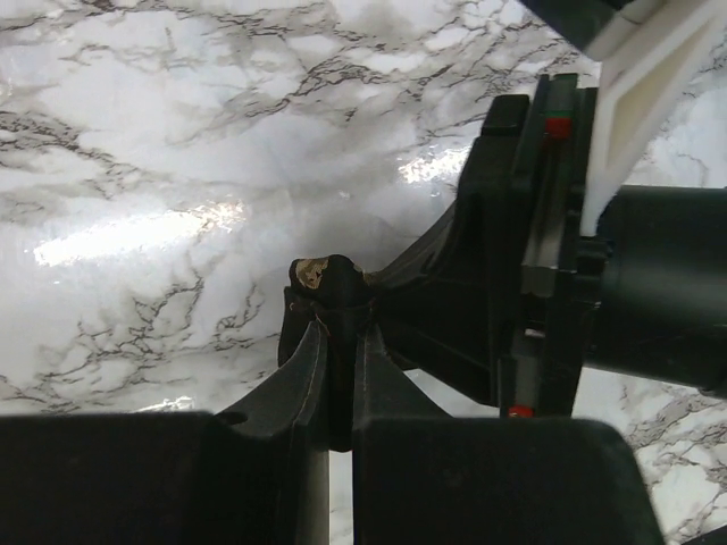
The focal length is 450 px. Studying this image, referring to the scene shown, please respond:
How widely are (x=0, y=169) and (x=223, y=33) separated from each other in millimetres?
109

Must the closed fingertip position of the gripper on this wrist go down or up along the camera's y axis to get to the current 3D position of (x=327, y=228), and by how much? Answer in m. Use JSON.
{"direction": "up", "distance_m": 0.042}

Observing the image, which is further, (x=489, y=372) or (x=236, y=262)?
(x=236, y=262)

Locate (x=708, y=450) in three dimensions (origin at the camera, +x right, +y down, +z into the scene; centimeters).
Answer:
(21.5, 10.8, 27.7)

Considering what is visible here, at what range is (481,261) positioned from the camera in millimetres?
128

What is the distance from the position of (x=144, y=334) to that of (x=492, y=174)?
0.546ft

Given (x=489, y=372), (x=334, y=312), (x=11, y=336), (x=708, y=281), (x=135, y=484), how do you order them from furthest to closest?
(x=11, y=336), (x=489, y=372), (x=334, y=312), (x=708, y=281), (x=135, y=484)

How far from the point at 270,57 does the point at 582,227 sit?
0.539 ft

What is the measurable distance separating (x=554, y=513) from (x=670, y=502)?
0.325m

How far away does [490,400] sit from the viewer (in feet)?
0.540

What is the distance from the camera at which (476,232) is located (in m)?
0.118

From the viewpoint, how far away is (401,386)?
91 mm

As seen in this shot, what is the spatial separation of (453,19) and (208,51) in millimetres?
120

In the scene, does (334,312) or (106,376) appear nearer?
(334,312)

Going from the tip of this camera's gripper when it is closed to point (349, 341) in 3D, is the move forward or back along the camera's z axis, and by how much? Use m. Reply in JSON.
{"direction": "back", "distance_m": 0.022}

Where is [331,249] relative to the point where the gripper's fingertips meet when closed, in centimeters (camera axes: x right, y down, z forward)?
(-1.1, -3.3, 6.5)

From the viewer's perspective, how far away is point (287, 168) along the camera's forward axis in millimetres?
207

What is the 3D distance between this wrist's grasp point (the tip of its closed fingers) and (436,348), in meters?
0.045

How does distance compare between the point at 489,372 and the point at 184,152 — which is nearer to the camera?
the point at 489,372

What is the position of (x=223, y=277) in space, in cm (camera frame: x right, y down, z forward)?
(-6.6, 0.0, 20.3)

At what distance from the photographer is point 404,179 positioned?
22.0 centimetres

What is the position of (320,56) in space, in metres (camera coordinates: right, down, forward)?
(-0.021, -0.104, 0.206)

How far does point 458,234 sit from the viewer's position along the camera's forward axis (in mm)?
117

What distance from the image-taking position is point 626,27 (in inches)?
3.14

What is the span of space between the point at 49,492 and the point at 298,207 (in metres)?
0.185

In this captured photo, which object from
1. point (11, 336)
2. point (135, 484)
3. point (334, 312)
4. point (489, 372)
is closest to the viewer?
point (135, 484)

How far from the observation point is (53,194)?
0.609 ft
